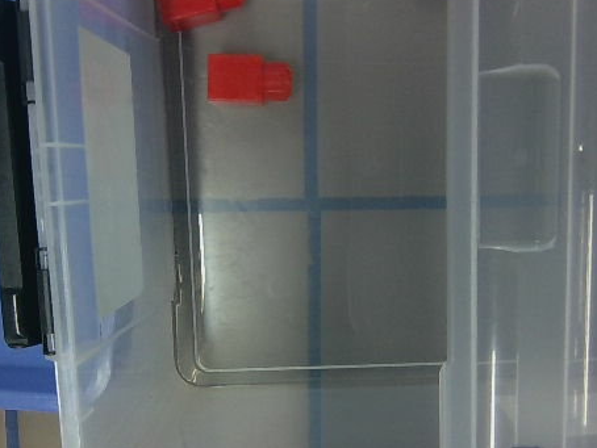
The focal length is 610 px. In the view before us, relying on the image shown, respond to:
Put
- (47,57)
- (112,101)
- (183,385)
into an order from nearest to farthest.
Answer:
(47,57), (112,101), (183,385)

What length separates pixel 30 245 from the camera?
314mm

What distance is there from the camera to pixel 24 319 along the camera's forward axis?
0.315 meters

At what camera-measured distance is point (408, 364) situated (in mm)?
474

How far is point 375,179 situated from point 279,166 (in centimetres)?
7.2

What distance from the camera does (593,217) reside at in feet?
1.524

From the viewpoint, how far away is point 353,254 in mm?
465

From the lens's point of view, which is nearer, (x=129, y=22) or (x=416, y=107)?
(x=129, y=22)

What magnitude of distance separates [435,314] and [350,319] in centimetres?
6.6

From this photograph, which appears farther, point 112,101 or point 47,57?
point 112,101

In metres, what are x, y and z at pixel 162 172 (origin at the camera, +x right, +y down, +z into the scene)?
(-0.099, -0.037, 0.442)

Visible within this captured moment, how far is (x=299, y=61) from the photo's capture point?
45.1cm

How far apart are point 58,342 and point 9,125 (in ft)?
0.370

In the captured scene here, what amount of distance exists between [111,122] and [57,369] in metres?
0.139

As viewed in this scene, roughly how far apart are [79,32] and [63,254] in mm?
113

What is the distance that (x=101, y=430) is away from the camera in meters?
0.330

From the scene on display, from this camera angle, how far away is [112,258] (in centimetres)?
34.4

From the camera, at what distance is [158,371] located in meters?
0.436

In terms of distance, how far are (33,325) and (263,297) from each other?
188mm

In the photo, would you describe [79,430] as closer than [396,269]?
Yes

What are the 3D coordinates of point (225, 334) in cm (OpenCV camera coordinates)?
(-5.7, 8.6, 46.8)

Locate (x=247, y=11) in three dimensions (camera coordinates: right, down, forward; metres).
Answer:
(-0.037, -0.154, 0.446)

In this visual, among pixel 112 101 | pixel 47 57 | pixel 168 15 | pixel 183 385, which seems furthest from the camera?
pixel 183 385
